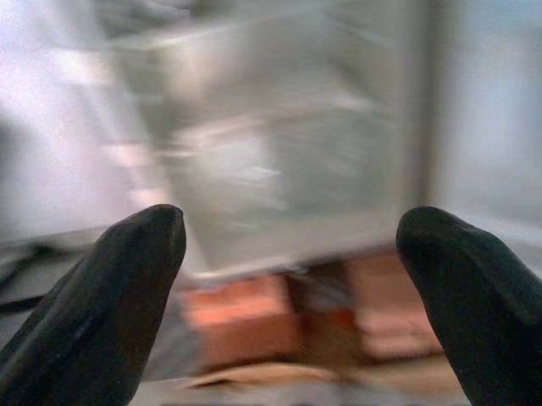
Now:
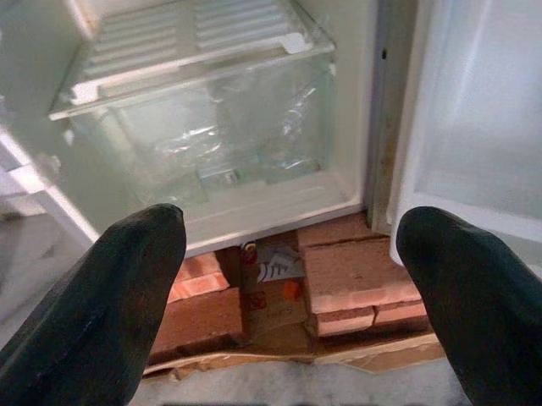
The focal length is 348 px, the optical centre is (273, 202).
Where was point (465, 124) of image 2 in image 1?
[475, 142]
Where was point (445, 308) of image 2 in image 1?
on the gripper
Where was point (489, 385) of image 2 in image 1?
on the gripper
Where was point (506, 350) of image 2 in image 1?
on the gripper
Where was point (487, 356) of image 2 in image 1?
on the gripper
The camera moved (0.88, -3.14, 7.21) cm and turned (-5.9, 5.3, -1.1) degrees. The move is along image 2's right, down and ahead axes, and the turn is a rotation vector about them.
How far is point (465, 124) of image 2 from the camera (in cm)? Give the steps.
Same point in image 1: (475, 142)
Lens distortion: small
With the camera's turn undone = (475, 142) rotated by (5.9, -5.3, 1.1) degrees = (439, 112)
Parallax in x = 439 - 465 = -26 px
Pixels from centre = 439 - 273 = 166 px
Depth = (focal length · move right - pixels from centre · move ahead) / parallax = (348 · 0.88 - 166 · 7.21) / (-26) = (306.24 - 1196.86) / (-26) = -890.62 / (-26) = 34.3 cm
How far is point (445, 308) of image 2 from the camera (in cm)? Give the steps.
Same point in image 1: it moves with the camera, so can't triangulate
Estimated depth ≈ 8.0 cm
